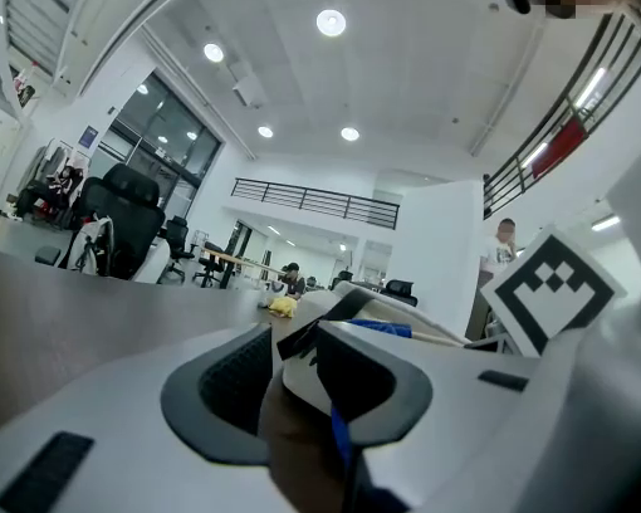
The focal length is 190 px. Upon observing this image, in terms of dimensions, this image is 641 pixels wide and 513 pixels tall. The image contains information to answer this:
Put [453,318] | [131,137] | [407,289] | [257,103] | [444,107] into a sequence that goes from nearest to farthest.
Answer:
[453,318], [407,289], [131,137], [444,107], [257,103]

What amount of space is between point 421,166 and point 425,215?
4197 mm

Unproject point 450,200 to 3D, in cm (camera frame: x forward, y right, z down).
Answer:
(178.1, 138.6, -54.4)

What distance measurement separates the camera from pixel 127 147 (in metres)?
2.735

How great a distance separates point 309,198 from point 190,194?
401.2 cm

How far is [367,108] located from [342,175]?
230.0 centimetres

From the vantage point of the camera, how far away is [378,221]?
18.710 ft

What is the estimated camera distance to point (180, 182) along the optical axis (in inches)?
180.57

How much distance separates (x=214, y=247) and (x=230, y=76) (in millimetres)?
4788

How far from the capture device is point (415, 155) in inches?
215.36

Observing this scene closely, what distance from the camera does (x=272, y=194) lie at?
20.426ft

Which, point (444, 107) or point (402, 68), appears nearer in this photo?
point (402, 68)

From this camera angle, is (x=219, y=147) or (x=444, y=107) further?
(x=219, y=147)

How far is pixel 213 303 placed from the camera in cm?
47.7

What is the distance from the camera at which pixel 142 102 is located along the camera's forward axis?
8.265 feet

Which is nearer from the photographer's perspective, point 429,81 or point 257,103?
point 429,81

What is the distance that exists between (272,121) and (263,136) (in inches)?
35.48

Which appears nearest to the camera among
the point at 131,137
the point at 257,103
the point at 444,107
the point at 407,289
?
the point at 407,289

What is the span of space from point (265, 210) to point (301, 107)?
11.784 feet

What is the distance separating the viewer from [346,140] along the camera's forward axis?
19.039 feet

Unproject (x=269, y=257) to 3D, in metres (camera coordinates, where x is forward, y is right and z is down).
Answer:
(8.607, -2.357, 0.054)

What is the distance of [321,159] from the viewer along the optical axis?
641.2cm

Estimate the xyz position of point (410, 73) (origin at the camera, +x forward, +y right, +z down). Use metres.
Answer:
(3.152, 2.353, -4.222)
